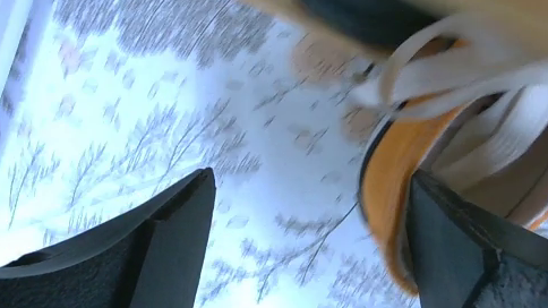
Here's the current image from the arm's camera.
Find the left/right offset of the orange shoe at pixel (514, 130) relative to the tips of the gripper. 6.5 cm right.
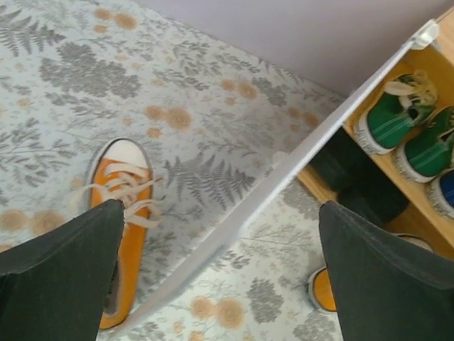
Find the left/right offset of the orange shoe at pixel (319, 285) relative to the tips of the gripper. 13.5 cm right.
